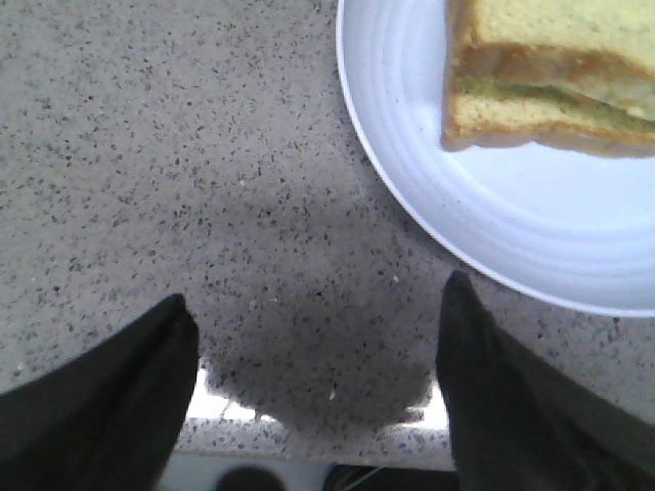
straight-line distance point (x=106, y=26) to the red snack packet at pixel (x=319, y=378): Red snack packet not visible.
point-to-point distance point (x=224, y=210)–point (x=40, y=168): 8.6 centimeters.
blue plate position in the image: (x=491, y=215)
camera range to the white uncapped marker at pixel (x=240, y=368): Can't see any white uncapped marker.
